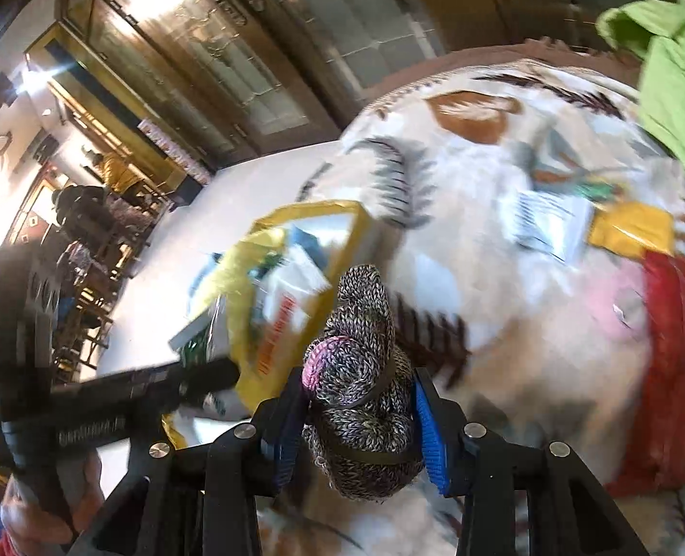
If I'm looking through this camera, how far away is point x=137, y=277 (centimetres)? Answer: around 235.5cm
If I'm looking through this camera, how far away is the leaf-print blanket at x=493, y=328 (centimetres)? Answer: around 18.8cm
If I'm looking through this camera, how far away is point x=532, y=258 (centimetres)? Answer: around 19.3cm
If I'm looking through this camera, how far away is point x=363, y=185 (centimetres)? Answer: around 34.0cm
